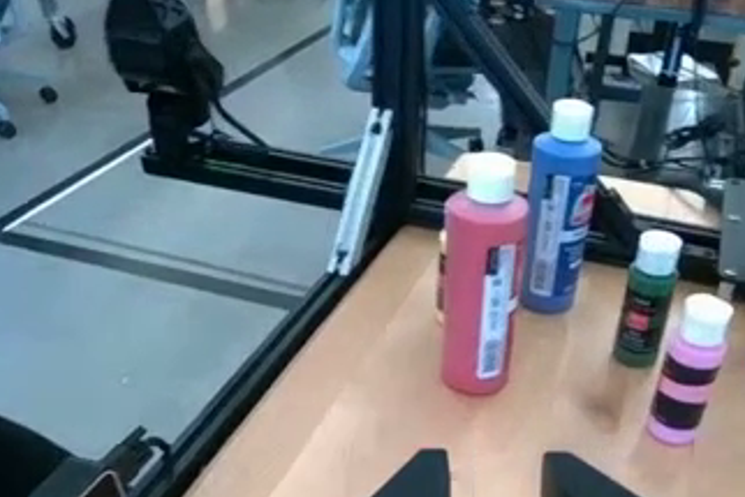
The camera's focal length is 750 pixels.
In the real world, how wide is the pink bottle at column 484, row 209, in centimetres? Answer in JSON.
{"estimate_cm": 4.4}
how long is the thing, the pink bottle at column 484, row 209
Measure in centimetres. Answer in JSON.
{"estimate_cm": 16.3}
Now find how far the pink bottle at column 484, row 209 is from the cap at column 658, row 253. Measure in centimetres. Answer in JSON.
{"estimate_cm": 13.4}
